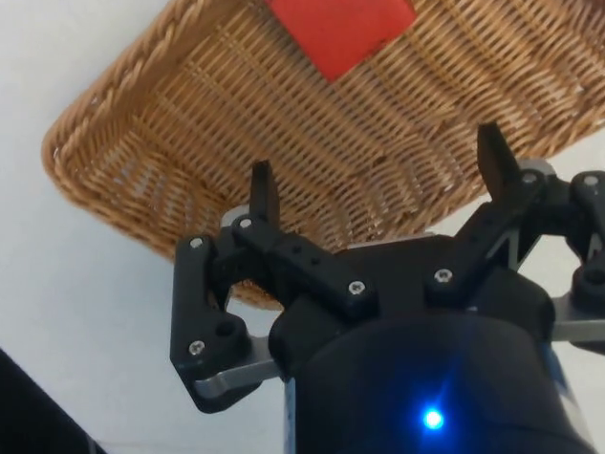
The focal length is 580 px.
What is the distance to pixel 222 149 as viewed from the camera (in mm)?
370

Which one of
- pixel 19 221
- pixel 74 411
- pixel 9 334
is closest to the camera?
pixel 19 221

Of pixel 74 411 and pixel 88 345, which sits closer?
pixel 88 345

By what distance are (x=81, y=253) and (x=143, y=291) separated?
5.7 centimetres

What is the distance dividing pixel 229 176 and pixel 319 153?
2.42 inches

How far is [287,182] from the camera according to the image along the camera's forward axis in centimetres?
38.4

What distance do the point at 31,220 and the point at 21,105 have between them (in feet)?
0.315

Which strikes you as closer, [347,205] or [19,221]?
[347,205]

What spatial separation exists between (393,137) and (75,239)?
0.251 m

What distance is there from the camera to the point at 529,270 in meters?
0.456

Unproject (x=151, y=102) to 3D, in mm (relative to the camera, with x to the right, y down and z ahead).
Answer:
(-90, -74, 351)

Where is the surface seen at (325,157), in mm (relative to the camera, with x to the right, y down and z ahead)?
(15, -45, 372)

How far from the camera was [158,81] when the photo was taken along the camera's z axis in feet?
1.104

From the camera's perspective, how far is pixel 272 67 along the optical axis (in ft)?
1.102

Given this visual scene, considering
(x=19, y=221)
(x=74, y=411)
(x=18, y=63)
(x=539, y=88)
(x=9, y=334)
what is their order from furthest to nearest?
(x=74, y=411), (x=9, y=334), (x=19, y=221), (x=18, y=63), (x=539, y=88)

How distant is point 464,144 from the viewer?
356mm

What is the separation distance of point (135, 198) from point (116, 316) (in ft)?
0.598

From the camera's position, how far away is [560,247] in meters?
0.439

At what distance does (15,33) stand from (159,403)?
37.7 centimetres

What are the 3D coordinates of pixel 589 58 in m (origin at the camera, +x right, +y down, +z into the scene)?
(0.152, -0.089, 0.311)

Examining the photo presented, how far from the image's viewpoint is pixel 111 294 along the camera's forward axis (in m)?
0.482

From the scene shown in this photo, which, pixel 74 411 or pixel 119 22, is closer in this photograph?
pixel 119 22

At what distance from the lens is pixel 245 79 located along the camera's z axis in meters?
0.341
